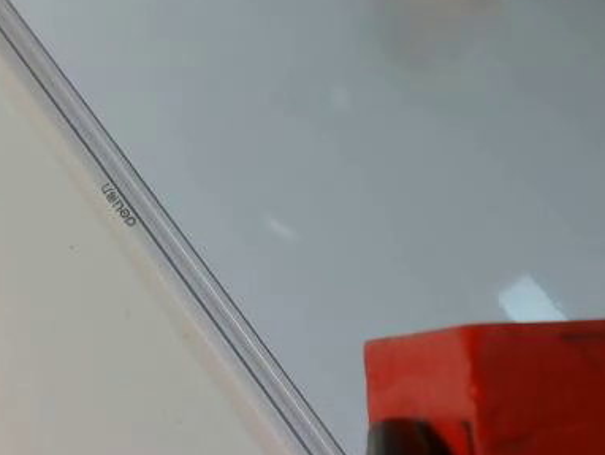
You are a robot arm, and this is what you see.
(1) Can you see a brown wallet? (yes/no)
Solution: No
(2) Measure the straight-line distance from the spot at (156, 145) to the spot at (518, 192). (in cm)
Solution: 15.2
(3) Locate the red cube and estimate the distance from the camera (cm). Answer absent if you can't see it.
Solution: (601, 449), 10.7 centimetres
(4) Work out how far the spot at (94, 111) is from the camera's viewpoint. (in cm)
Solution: 41.2
